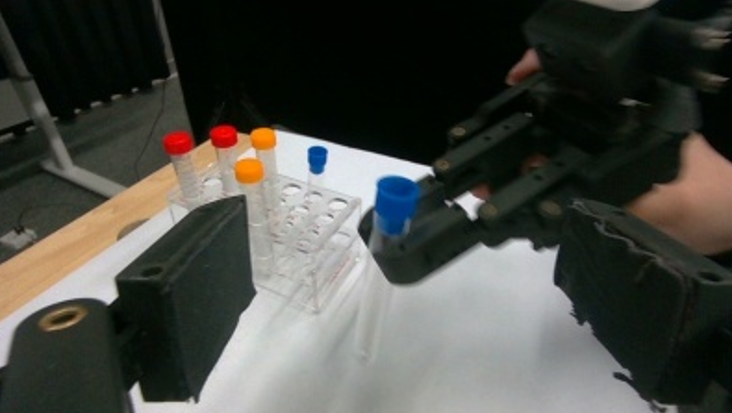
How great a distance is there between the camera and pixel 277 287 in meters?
0.360

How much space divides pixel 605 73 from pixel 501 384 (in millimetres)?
234

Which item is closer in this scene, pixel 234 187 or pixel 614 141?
pixel 614 141

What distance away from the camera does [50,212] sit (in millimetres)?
1432

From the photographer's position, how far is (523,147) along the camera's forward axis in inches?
7.55

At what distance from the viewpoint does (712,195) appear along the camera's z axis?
0.603ft

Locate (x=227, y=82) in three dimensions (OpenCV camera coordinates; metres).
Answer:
(-0.497, -0.444, 1.437)

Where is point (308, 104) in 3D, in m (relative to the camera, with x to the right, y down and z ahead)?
(-0.190, -0.337, 1.332)

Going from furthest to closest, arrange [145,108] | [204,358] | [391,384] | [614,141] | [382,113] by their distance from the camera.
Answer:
[145,108], [382,113], [391,384], [614,141], [204,358]

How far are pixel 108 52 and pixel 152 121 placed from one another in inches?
19.49

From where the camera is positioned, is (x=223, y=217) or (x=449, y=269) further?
(x=449, y=269)

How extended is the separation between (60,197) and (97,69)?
0.952m

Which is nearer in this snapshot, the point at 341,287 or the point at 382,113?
the point at 341,287

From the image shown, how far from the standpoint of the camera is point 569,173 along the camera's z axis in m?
0.153

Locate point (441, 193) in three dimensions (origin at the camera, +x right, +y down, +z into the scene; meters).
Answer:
(0.036, -0.006, 0.190)

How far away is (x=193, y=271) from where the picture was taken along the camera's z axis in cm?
7.8

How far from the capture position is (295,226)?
1.073 feet

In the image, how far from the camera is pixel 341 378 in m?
0.296

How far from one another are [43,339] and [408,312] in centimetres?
30.7

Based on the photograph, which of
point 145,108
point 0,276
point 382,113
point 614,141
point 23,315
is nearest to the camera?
point 614,141

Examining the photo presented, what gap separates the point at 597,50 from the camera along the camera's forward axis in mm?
146

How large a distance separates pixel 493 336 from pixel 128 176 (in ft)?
5.625

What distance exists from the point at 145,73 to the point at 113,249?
239.2 centimetres
